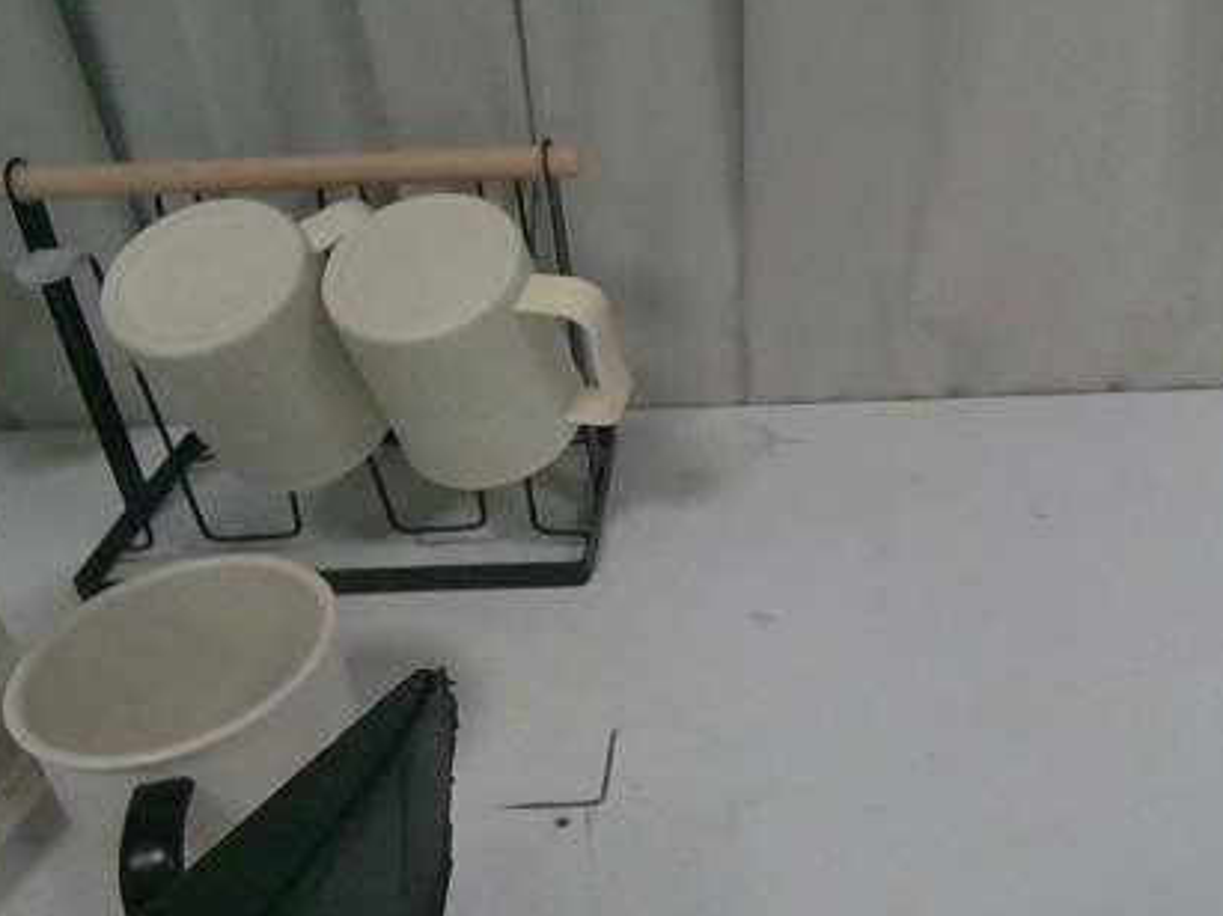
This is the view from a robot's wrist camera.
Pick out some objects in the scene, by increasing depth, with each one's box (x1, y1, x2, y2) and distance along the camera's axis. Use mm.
1. white mug: [3, 553, 360, 874]; 413 mm
2. white mug: [101, 199, 387, 491]; 419 mm
3. white mug: [321, 193, 631, 491]; 423 mm

